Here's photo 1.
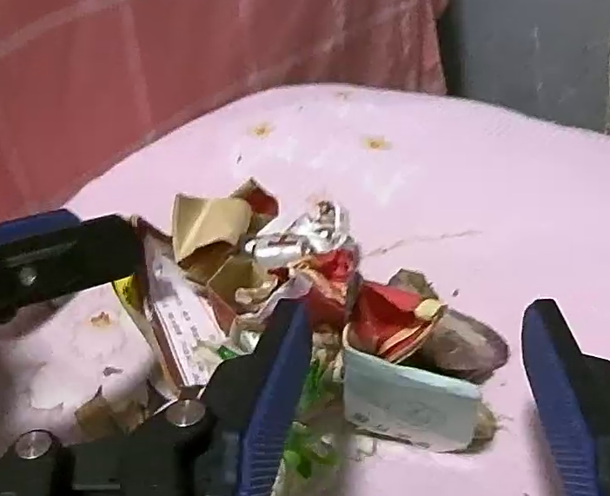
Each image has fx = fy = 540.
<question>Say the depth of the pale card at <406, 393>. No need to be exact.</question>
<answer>roughly 13 centimeters</answer>
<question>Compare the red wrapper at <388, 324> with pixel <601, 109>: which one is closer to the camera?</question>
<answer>the red wrapper at <388, 324></answer>
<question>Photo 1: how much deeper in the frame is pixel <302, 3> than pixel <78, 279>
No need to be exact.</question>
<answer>roughly 28 centimeters</answer>
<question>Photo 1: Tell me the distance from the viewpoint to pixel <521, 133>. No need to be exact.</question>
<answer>roughly 26 centimeters</answer>
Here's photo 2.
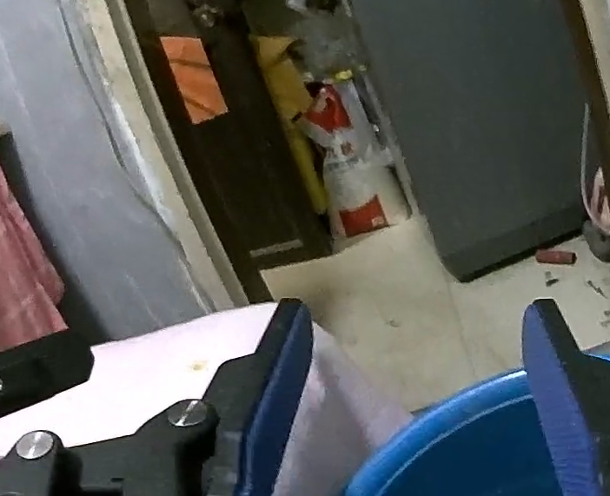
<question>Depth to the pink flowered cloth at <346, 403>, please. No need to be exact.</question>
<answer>roughly 36 centimeters</answer>
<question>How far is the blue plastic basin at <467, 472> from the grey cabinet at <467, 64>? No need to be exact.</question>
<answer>roughly 89 centimeters</answer>
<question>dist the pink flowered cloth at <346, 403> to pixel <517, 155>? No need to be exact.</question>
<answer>roughly 89 centimeters</answer>
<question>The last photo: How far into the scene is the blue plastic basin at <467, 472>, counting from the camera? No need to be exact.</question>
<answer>roughly 34 centimeters</answer>
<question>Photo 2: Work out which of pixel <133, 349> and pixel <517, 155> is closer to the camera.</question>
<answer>pixel <133, 349></answer>
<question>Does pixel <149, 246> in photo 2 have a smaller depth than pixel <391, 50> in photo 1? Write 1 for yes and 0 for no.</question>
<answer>0</answer>
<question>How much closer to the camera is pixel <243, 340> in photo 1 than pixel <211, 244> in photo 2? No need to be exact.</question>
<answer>71 centimeters</answer>
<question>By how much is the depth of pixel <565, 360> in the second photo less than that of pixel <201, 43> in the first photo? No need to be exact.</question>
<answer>28 centimeters</answer>
